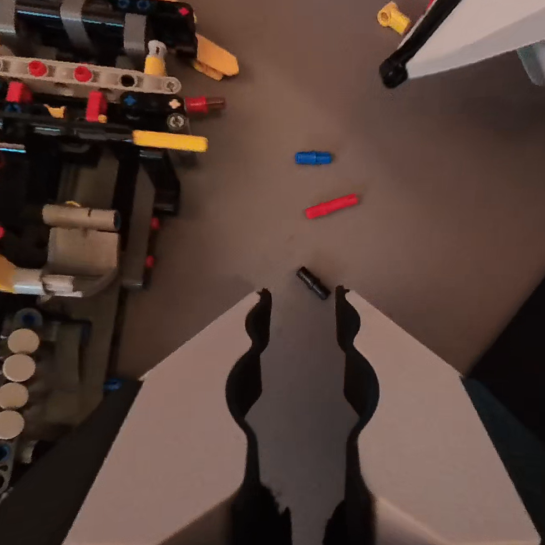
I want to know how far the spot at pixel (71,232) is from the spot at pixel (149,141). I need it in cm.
It comes to 4.4cm.
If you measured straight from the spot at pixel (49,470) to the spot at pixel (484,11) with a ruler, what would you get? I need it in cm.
17.0cm
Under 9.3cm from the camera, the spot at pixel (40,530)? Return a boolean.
True
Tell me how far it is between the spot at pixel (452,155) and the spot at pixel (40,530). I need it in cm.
The distance is about 21.2cm.
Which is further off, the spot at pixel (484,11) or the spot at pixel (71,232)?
The spot at pixel (71,232) is deeper.
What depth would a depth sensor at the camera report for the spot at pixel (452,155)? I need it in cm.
Depth: 21.4cm.
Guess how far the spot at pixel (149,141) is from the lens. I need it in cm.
16.0cm from the camera.
